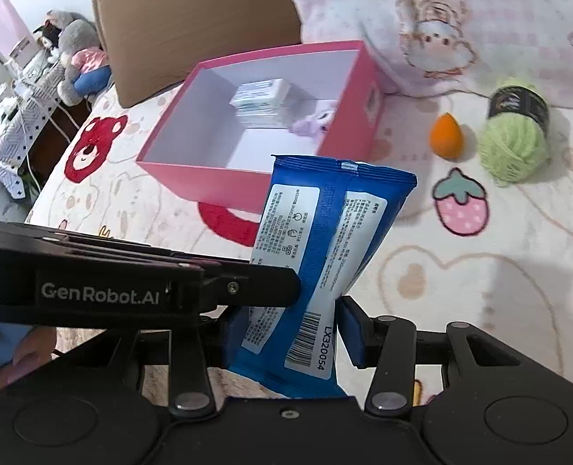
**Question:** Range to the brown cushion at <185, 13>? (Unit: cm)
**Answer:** 47.9 cm

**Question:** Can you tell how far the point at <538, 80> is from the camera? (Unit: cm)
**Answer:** 26.0 cm

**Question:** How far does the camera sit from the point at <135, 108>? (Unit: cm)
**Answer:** 67.6 cm

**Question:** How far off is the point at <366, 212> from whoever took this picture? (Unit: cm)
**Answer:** 12.2 cm

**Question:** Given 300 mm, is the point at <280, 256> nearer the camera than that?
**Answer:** yep

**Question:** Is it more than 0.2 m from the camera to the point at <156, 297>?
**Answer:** nope

